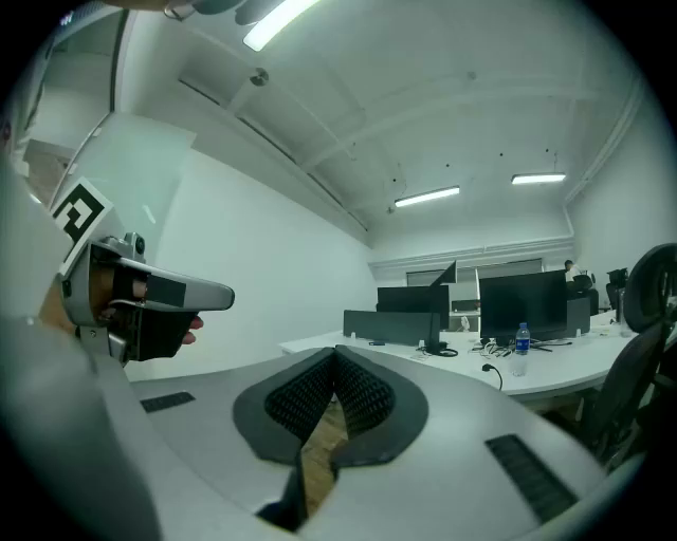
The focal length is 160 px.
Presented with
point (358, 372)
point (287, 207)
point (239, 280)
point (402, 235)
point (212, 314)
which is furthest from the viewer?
point (402, 235)

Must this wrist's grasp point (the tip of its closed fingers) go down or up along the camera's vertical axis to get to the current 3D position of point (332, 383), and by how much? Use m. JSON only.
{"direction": "down", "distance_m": 0.028}

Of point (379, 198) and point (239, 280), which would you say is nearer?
point (239, 280)

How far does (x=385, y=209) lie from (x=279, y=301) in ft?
11.437

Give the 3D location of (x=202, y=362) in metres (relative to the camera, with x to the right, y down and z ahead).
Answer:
(-1.227, 0.862, 1.077)

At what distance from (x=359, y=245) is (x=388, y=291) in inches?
105.62

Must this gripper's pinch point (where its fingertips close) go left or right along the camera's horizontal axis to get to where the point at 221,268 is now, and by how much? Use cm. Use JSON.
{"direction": "left", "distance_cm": 112.9}

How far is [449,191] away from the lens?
7.396 ft

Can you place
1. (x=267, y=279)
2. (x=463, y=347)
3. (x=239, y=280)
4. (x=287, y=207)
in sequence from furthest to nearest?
1. (x=287, y=207)
2. (x=267, y=279)
3. (x=239, y=280)
4. (x=463, y=347)

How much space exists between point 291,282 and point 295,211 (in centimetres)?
108.4

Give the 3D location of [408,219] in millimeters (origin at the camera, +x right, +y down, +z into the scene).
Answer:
(1977, -1367, 4059)

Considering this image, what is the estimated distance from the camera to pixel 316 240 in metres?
2.652

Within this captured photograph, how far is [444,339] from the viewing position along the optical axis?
44.67 inches

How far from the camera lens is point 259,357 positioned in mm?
1563

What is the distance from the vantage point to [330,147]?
213.0cm

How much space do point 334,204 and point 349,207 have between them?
53.3 centimetres

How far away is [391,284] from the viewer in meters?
4.382

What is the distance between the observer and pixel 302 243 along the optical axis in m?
2.352

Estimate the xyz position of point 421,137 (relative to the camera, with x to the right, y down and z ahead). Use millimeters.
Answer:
(1355, -2099, 1948)

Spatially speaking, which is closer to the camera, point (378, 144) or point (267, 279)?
point (267, 279)

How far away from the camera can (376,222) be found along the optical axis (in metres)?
4.611

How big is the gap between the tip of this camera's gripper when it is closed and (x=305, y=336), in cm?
227.5

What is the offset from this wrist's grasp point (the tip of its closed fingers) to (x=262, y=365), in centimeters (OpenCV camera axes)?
(-3.4, 0.0, -3.1)

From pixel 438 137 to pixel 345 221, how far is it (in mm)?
2553

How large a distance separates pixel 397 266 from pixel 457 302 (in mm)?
1771

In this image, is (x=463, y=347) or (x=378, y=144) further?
(x=378, y=144)

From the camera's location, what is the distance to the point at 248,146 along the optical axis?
1.716m
